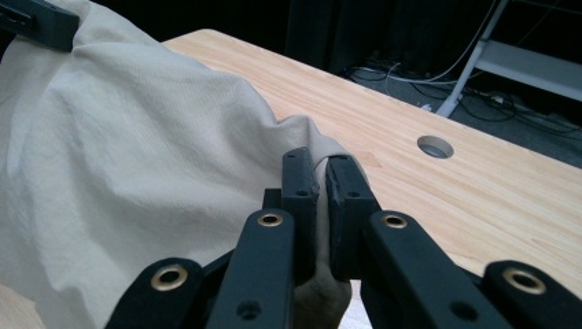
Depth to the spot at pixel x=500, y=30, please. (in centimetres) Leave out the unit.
163.5
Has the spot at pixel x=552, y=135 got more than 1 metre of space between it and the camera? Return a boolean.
True
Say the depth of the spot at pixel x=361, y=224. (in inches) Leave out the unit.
3.1
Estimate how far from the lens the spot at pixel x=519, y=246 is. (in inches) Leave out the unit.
12.0
